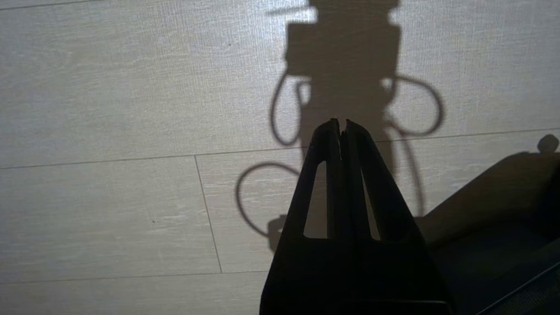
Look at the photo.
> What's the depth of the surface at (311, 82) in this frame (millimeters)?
422
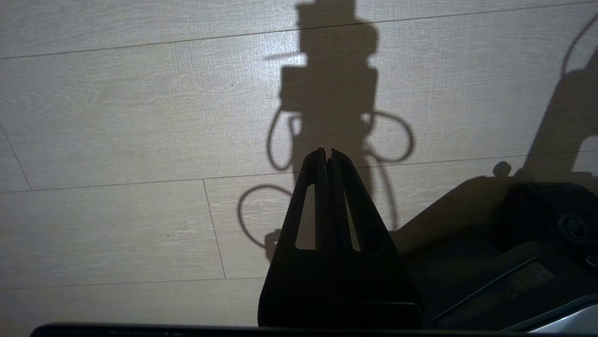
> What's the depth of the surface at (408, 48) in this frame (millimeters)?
391
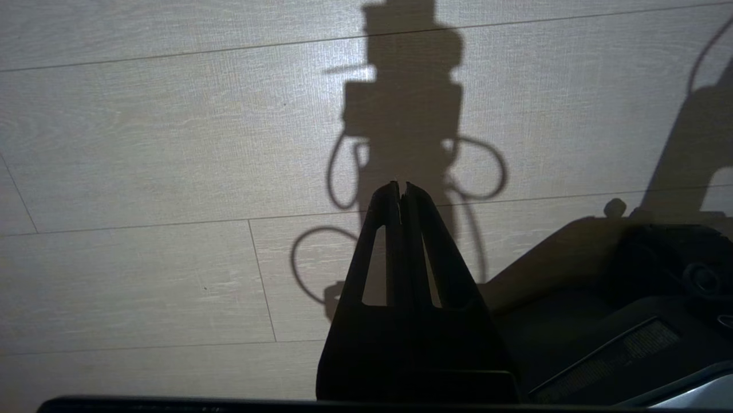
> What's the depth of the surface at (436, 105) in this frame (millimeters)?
410
